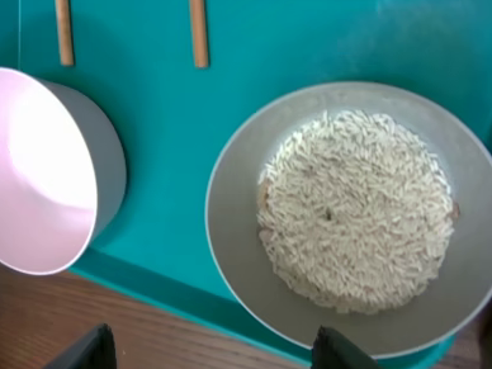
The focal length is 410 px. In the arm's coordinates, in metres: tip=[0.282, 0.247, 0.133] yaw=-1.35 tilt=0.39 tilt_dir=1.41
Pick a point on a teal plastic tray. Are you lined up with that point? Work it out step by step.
Teal plastic tray: pixel (467, 36)
Spot straight below the gripper: (303, 200)
Offset right in the picture: about 0.063 m
Offset up in the picture: about 0.077 m
Picture right, in the arm's axes = (cos(yaw), sin(yaw)) = (cos(-1.35), sin(-1.35)) = (0.219, -0.976)
Picture up, in the arm's axes = (-sin(yaw), cos(yaw)) = (0.976, 0.219)
Move = offset right * picture right + offset up * picture up = 0.063 * (0.219, -0.976) + 0.077 * (0.976, 0.219) = (0.089, -0.045) m
New position = tip + move = (0.282, 0.247) + (0.089, -0.045) = (0.371, 0.202) m
Distance to move = sqrt(0.089^2 + (-0.045)^2) = 0.100 m
Lined up (within 0.02 m)? 0.100 >= 0.02, so no
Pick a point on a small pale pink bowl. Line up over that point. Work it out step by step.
Small pale pink bowl: pixel (31, 148)
Spot straight below the gripper: (303, 200)
Offset right in the picture: about -0.174 m
Offset up in the picture: about 0.015 m
Picture right, in the arm's axes = (cos(yaw), sin(yaw)) = (cos(-1.35), sin(-1.35)) = (0.219, -0.976)
Picture up, in the arm's axes = (-sin(yaw), cos(yaw)) = (0.976, 0.219)
Move = offset right * picture right + offset up * picture up = -0.174 * (0.219, -0.976) + 0.015 * (0.976, 0.219) = (-0.023, 0.173) m
New position = tip + move = (0.282, 0.247) + (-0.023, 0.173) = (0.259, 0.420) m
Distance to move = sqrt((-0.023)^2 + 0.173^2) = 0.175 m
Lined up already (within 0.02 m)? 0.175 >= 0.02, so no
